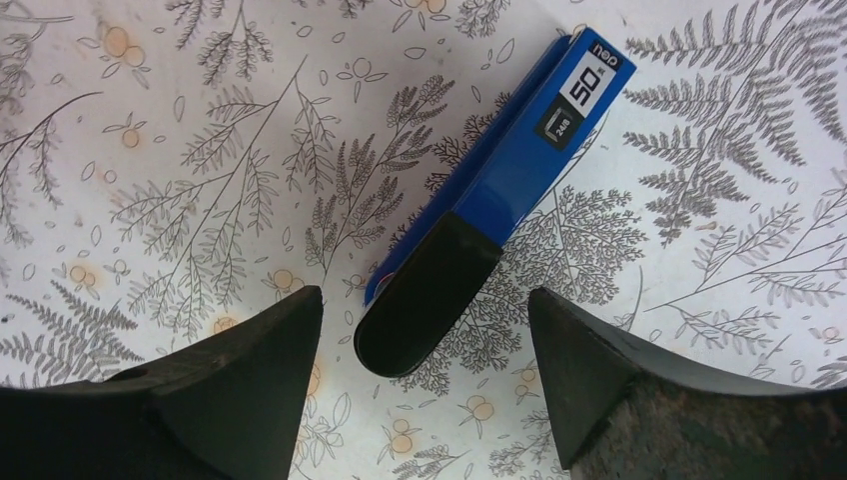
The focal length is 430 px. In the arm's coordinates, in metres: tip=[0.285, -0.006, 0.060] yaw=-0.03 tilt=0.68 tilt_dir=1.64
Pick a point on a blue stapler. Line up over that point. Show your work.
Blue stapler: pixel (430, 275)
Where the gripper would land: (425, 298)
Offset right in the image ~ 0.003 m
Offset up in the image ~ 0.007 m
Image right, in the arm's axes = (cos(yaw), sin(yaw)) = (cos(-0.03), sin(-0.03)) = (1.000, -0.030)
Image up, in the arm's axes = (-sin(yaw), cos(yaw)) = (0.030, 1.000)
Move = offset right * image right + offset up * image up = 0.003 * (1.000, -0.030) + 0.007 * (0.030, 1.000) = (0.003, 0.007) m
Target = tip + move = (0.285, -0.006) + (0.003, 0.007) = (0.288, 0.001) m
Distance to move = sqrt(0.003**2 + 0.007**2) = 0.008 m
Lined up before the move (within 0.02 m)? 0.008 < 0.02, so yes
